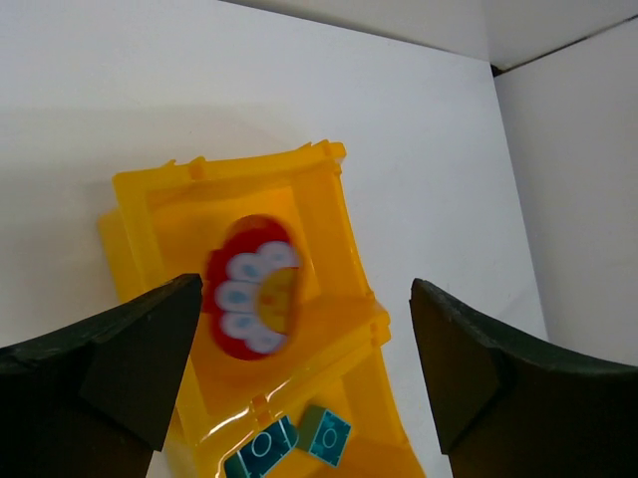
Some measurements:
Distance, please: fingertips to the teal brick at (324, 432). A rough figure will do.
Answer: 0.17 metres.
